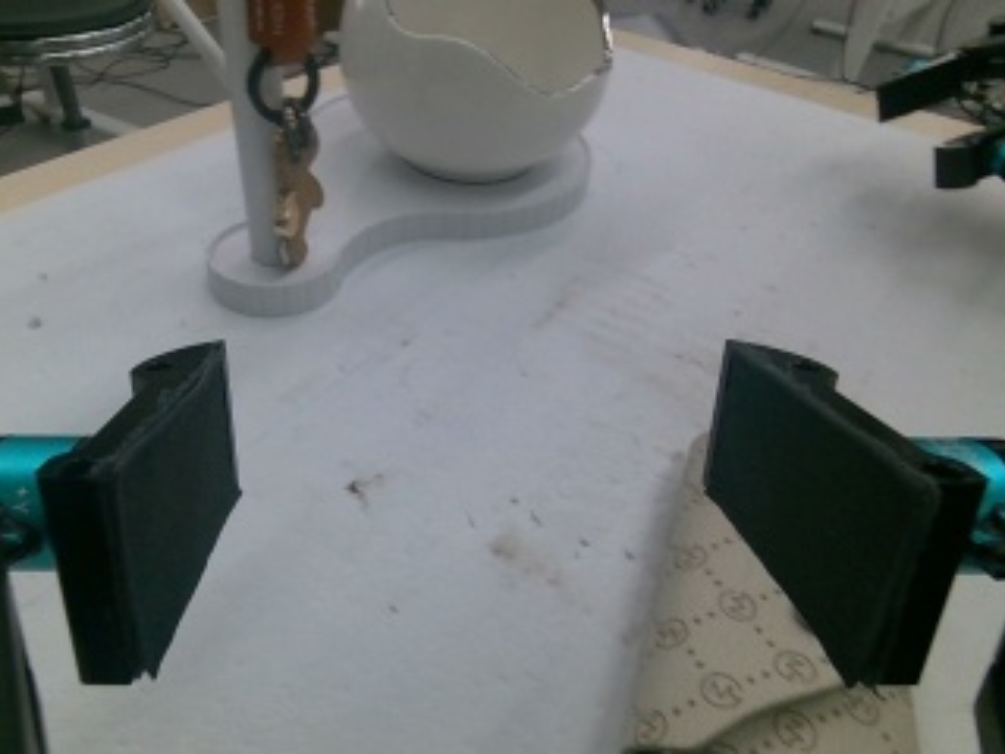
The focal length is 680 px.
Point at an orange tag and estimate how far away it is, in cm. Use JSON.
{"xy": [274, 32], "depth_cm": 21.9}
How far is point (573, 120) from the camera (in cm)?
32.1
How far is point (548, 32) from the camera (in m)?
0.367
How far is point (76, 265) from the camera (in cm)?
30.5
